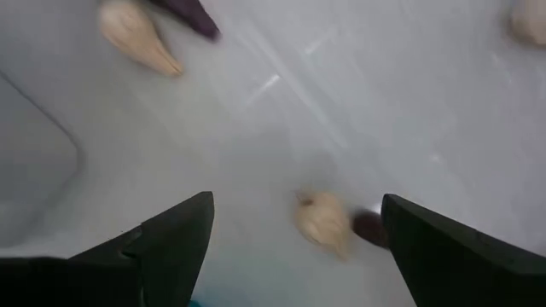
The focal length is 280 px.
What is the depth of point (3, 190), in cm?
23.4
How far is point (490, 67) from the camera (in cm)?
23.5
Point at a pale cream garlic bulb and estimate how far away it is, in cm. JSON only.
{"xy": [128, 29], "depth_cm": 19.8}
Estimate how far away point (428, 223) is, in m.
0.08
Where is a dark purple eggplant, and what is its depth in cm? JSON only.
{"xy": [196, 14], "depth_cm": 21.6}
